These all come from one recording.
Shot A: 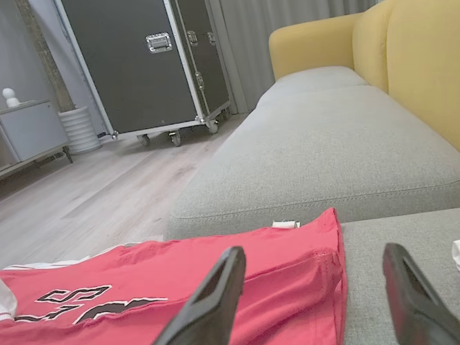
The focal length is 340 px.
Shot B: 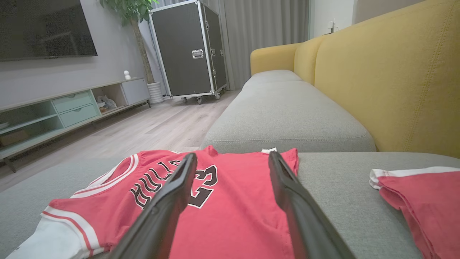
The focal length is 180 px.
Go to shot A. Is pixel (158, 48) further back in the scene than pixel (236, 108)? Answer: No.
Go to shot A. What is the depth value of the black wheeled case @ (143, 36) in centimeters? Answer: 256
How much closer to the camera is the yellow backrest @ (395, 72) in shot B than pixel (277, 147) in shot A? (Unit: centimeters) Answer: 26
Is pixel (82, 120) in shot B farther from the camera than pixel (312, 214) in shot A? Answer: Yes.
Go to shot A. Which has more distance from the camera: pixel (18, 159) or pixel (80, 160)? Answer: pixel (80, 160)
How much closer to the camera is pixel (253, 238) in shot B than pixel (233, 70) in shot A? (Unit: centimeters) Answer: 338
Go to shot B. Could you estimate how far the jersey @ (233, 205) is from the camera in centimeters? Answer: 24
